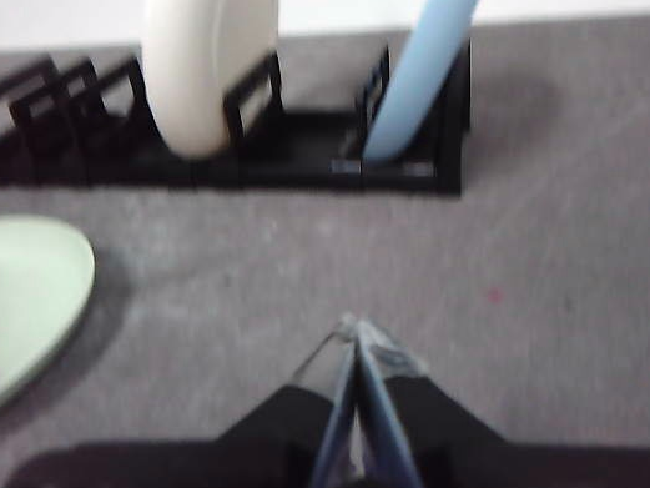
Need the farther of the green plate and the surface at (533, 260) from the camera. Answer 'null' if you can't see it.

green plate

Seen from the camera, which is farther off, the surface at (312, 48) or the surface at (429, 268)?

surface at (312, 48)

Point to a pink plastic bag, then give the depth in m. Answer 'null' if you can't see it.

null

